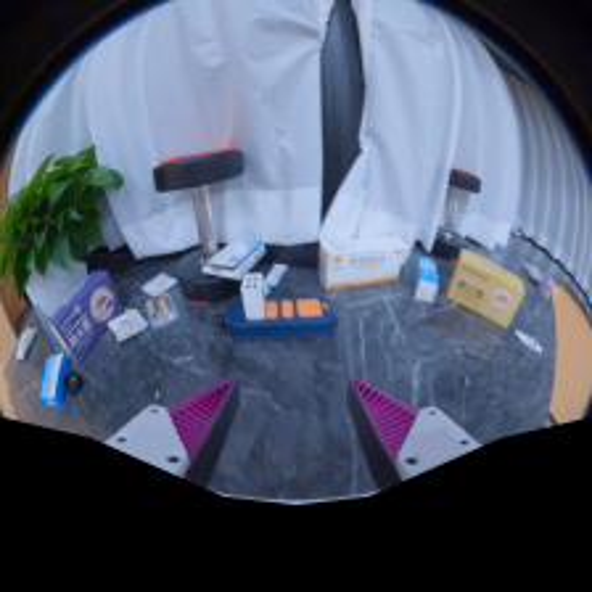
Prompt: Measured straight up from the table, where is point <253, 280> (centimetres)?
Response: 8.3

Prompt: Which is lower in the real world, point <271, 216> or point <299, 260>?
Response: point <299, 260>

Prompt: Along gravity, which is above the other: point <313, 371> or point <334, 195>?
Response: point <334, 195>

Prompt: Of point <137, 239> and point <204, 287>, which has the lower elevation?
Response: point <204, 287>

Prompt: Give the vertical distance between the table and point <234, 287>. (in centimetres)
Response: 2.1

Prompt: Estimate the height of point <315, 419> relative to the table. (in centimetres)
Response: 0.0

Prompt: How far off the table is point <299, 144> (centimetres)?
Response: 26.5

